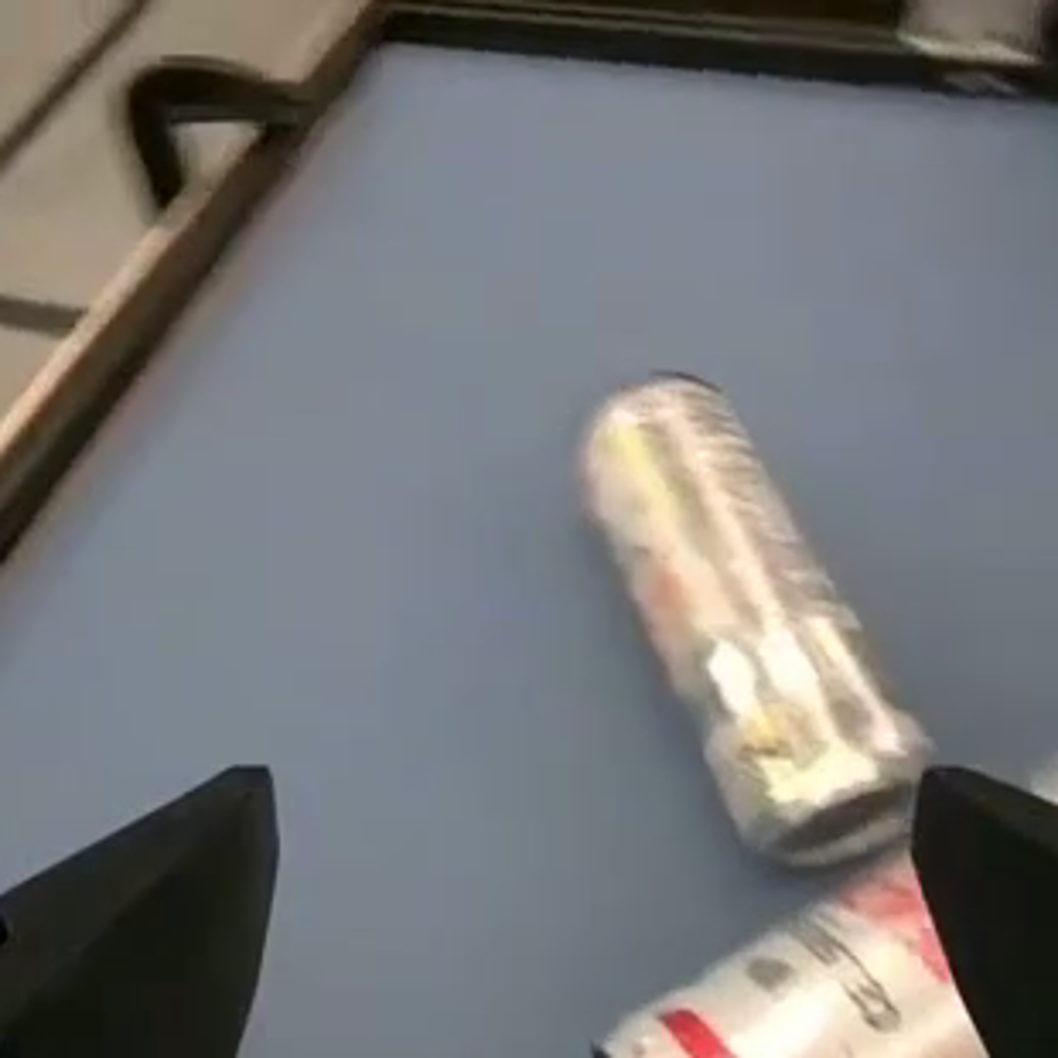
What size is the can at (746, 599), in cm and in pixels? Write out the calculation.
Real span: about 16.5 cm
Edge pixels: (646, 383), (863, 850)
Apparent span = sqrt((863 - 646)^2 + (850 - 383)^2) = 515 px
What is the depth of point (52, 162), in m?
2.19
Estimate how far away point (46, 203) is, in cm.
210.9
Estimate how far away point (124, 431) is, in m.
0.46
